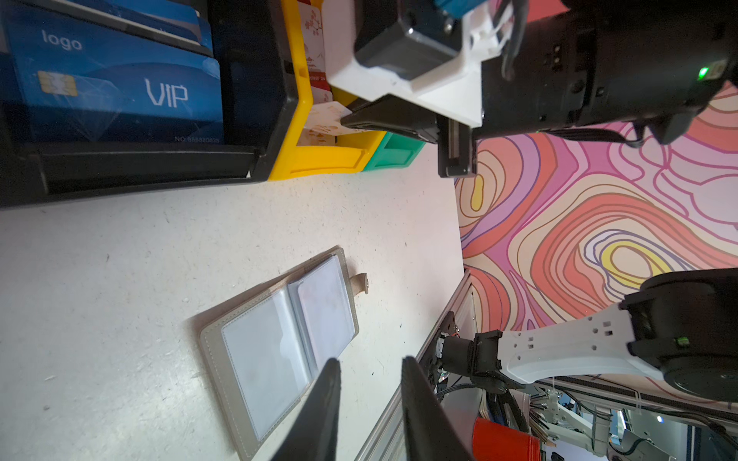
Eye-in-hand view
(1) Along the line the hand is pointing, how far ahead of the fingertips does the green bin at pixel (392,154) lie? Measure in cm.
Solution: The green bin at pixel (392,154): 27.0 cm.
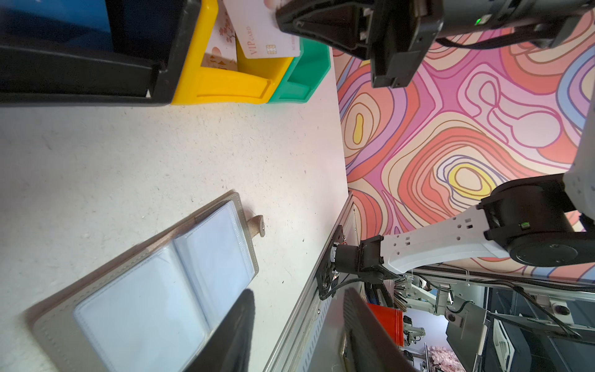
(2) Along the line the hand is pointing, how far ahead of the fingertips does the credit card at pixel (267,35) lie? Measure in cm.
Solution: The credit card at pixel (267,35): 15.3 cm.
